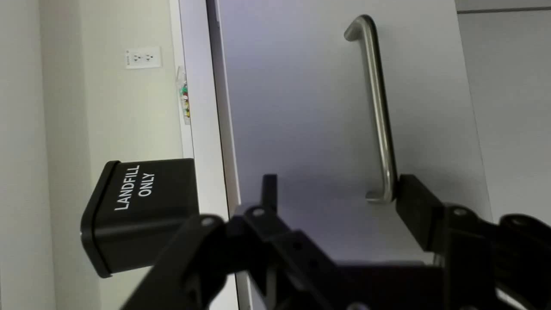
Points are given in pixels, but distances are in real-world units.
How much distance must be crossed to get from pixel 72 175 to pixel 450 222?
1144 mm

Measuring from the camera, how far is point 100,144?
3.360 ft

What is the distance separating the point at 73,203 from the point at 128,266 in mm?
658

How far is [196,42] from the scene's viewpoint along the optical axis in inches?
17.60

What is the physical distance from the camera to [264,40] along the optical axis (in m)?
0.18

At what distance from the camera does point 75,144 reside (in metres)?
1.01

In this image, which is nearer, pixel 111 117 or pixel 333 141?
pixel 333 141

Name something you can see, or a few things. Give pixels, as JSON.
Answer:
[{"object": "handle", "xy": [381, 112]}]

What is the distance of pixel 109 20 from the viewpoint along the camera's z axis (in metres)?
1.06

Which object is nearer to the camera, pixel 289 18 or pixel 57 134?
pixel 289 18

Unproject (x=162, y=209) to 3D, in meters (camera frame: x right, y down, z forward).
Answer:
(-0.173, 0.080, 0.474)

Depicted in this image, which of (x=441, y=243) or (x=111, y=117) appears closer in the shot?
(x=441, y=243)

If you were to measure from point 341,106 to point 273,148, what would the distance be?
0.04 metres

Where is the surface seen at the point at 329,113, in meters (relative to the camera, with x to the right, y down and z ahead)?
(0.029, -0.024, 0.177)

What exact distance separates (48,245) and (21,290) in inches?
6.42

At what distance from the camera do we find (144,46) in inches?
41.93

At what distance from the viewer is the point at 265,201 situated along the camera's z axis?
13.4 cm

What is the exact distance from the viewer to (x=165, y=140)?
41.30 inches
